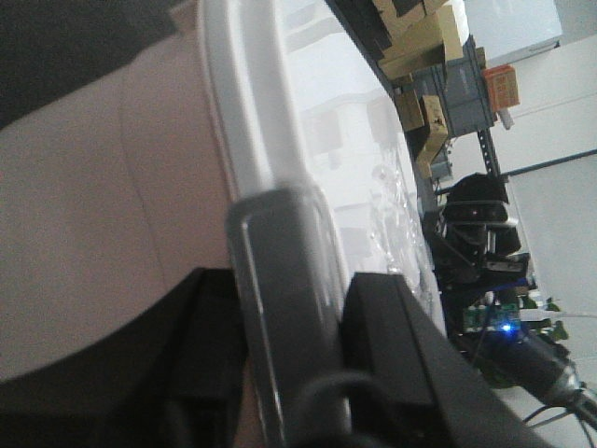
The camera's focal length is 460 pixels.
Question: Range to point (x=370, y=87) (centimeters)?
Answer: approx. 26.3 cm

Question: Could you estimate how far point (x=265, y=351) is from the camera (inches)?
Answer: approx. 3.6 in

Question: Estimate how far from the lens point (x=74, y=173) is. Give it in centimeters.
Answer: approx. 13.6 cm

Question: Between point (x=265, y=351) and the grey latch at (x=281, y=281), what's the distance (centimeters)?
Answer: approx. 1.4 cm

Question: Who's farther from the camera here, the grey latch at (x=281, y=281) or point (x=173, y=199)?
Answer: point (x=173, y=199)

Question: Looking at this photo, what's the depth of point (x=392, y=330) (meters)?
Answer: approx. 0.085 m

